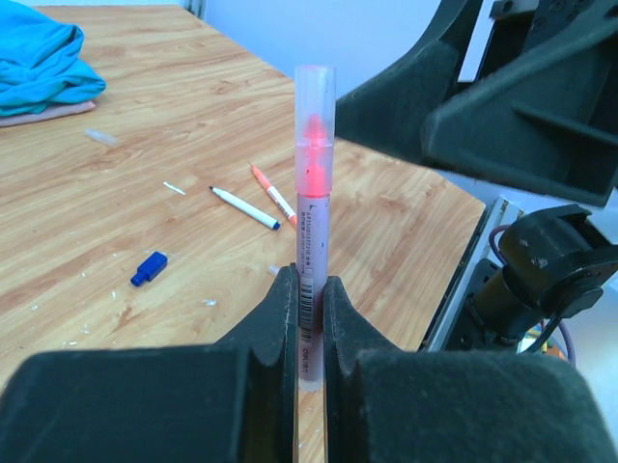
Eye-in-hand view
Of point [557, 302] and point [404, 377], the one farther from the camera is point [557, 302].
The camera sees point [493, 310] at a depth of 37.7 centimetres.
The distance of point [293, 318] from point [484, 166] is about 7.8 centimetres.
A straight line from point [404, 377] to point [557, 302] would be 35.2 centimetres long.
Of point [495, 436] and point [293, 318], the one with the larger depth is point [293, 318].
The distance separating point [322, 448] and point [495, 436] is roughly 27.4 centimetres.
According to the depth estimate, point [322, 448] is 26.7 centimetres from the camera.
